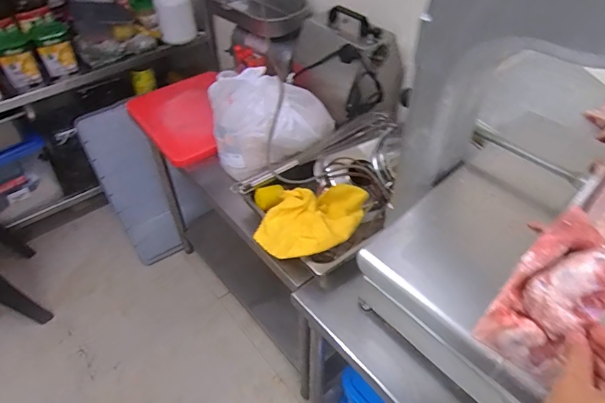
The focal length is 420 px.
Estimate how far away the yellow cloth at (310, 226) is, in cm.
95.5
